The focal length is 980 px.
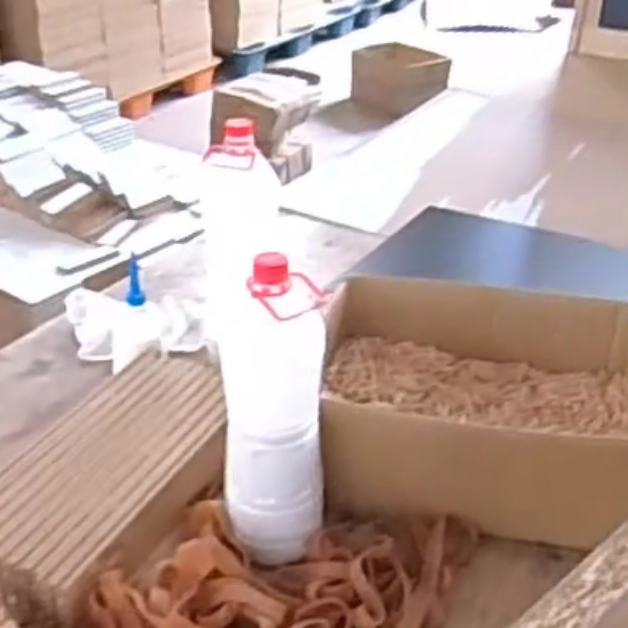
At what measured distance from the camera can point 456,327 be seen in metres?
1.099

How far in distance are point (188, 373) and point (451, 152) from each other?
81.8 cm

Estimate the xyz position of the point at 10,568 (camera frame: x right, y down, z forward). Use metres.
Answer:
(-0.259, 0.217, 0.817)

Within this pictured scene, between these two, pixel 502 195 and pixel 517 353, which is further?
pixel 502 195

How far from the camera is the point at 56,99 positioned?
8.764 feet

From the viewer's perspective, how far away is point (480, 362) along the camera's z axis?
1101mm

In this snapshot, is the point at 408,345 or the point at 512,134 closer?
the point at 408,345

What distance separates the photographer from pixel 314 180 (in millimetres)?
1697

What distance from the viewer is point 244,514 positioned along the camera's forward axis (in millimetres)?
882

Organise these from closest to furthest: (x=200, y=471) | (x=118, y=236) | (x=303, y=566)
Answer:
(x=303, y=566) → (x=200, y=471) → (x=118, y=236)

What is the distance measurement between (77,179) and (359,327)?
155.2cm

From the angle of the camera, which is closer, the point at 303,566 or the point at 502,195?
the point at 303,566

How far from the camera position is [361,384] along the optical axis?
1.042m

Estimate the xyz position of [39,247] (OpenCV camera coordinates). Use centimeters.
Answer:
(-65.5, -15.8, 231.1)

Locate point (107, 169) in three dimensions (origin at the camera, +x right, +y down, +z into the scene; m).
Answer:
(-0.536, -0.374, 2.534)

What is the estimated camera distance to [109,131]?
8.716 feet

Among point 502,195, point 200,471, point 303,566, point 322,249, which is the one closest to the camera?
point 303,566

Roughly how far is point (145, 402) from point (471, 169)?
85.2cm

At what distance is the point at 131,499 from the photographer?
887 millimetres

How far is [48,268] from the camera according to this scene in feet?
7.452

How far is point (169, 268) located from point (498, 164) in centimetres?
61.0

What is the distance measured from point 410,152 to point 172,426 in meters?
0.908

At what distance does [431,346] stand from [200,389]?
10.53 inches
